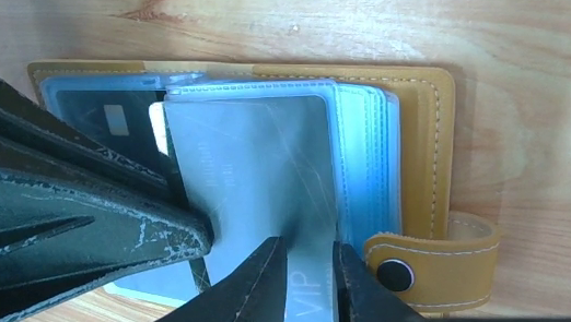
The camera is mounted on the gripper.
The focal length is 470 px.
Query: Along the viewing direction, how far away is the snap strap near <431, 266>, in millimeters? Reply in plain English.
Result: Estimated at 115 mm.
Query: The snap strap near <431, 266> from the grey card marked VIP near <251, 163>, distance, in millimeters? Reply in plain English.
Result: My estimate is 61 mm.
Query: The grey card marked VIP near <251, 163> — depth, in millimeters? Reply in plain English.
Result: 144 mm or so.
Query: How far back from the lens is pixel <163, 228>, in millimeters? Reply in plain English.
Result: 150 mm from the camera.
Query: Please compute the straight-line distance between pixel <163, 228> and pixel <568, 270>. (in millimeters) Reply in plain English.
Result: They're about 119 mm apart.
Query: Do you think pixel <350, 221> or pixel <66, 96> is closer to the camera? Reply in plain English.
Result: Pixel <350, 221>, I think.
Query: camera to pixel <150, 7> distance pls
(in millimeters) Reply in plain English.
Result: I'd say 159 mm.
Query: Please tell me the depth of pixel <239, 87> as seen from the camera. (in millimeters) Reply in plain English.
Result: The depth is 136 mm.
